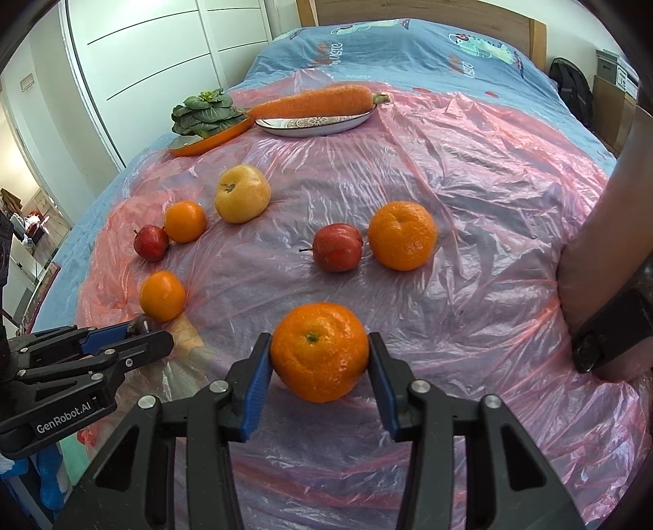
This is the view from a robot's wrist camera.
distance from camera to the small red apple at (338, 247)? I need it in centimetres. No need to be exact. Approximately 15 centimetres.
Judging from the image, how far is the pink plastic sheet at (469, 196) from the mandarin at (319, 352)? I need it in centimetres. No need to be exact. Approximately 17 centimetres.
Who is nearer to the camera, the pink plastic sheet at (469, 196) or the mandarin at (319, 352)? The mandarin.
Estimate the true distance between the small red apple at (338, 247) and the surface at (436, 208). I need it in centimetres. No need to be exact. Approximately 9 centimetres.
Assess if the surface at (366, 211) is at a larger distance from the camera than the surface at (231, 425). Write 1 for yes and 0 for no. 1
Q: distance between the surface at (366, 211) and the surface at (426, 112)? I need it in centimetres. No need to be exact. Approximately 27 centimetres.
